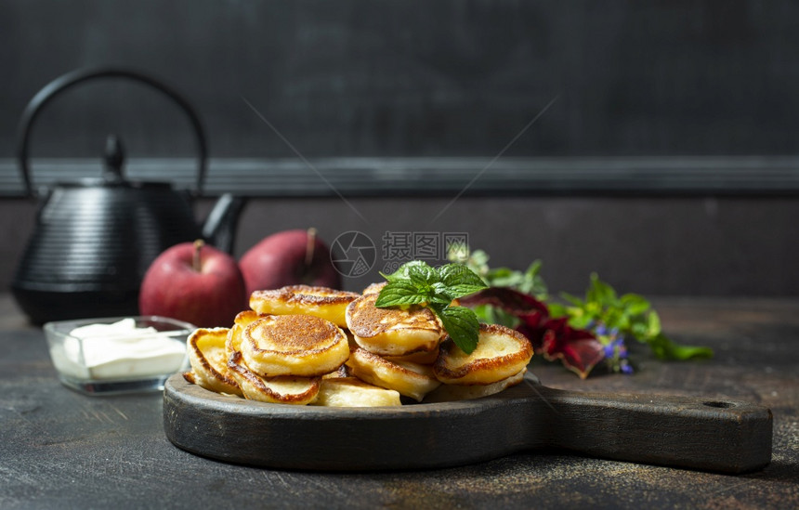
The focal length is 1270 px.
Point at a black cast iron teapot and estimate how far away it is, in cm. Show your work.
Position in the image: (106, 222)
Endpoints: (41, 322), (186, 101)
Span in pixels = √((186 - 41)² + (322 - 101)²) = 264 px
Actual span ≈ 22.4 cm
Distance = focal length · actual span / span in pixels = 1270 · 22.4 / 264 = 107.8 cm
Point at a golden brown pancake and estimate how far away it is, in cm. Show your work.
Position in the image: (293, 346)
Endpoints: (240, 344), (348, 347)
Span in pixels = √((348 - 240)² + (347 - 344)²) = 108 px
Actual span ≈ 5.5 cm
Distance = focal length · actual span / span in pixels = 1270 · 5.5 / 108 = 64.7 cm
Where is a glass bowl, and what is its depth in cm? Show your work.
Position in the image: (118, 353)
Endpoints: (51, 355), (185, 351)
Span in pixels = √((185 - 51)² + (355 - 351)²) = 134 px
Actual span ≈ 8.5 cm
Distance = focal length · actual span / span in pixels = 1270 · 8.5 / 134 = 80.6 cm
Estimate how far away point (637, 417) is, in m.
0.644
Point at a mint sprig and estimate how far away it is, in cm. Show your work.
Position in the image: (437, 296)
Endpoints: (380, 273), (478, 321)
Span in pixels = √((478 - 380)² + (321 - 273)²) = 109 px
Actual span ≈ 5.9 cm
Distance = focal length · actual span / span in pixels = 1270 · 5.9 / 109 = 68.7 cm
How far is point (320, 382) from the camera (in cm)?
65.4
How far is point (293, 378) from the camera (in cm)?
64.8
